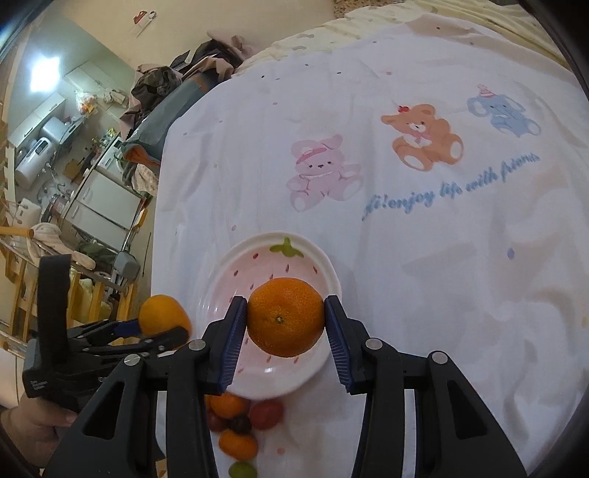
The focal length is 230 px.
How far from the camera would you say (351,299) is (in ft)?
0.688

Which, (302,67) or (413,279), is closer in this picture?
(413,279)

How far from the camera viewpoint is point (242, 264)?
0.304 meters

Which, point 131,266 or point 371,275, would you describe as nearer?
point 371,275

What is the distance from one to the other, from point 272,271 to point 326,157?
0.185 meters

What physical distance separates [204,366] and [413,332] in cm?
17.3

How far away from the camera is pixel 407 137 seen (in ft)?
0.832

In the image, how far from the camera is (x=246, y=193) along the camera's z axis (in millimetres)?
370

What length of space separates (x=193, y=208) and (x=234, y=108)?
331mm

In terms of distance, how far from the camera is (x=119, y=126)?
2002mm

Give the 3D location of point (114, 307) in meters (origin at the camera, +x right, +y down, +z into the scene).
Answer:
(-1.464, 0.537, 1.478)

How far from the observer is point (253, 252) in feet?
0.978

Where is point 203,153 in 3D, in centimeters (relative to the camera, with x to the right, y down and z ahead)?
(-18.6, -20.7, 46.3)

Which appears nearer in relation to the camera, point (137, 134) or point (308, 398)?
point (308, 398)

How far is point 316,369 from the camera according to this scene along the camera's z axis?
178 millimetres

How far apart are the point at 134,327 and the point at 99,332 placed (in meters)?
0.045

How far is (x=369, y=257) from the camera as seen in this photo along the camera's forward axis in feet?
0.713
